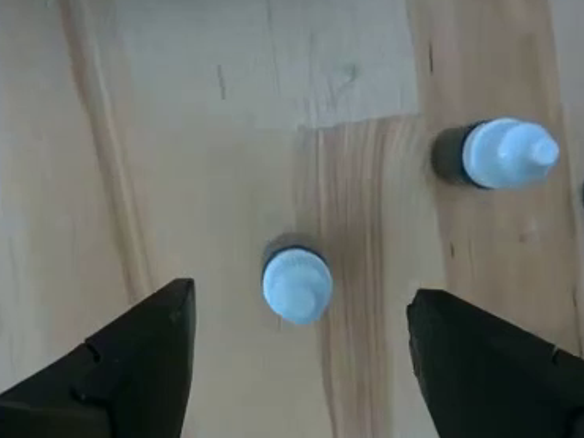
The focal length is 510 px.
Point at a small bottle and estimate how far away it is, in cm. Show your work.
Location: (497, 154)
Edges: (492, 121), (496, 187)
Size in the image = √((496 − 492)² + (187 − 121)²) = 66 px
True size ≈ 1.7 cm
Distance from the camera = focal length × true size / size in the image = 510 × 1.7 / 66 = 13.1 cm
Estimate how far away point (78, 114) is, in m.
0.156
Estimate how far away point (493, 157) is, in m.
0.123
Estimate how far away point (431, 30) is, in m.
0.155
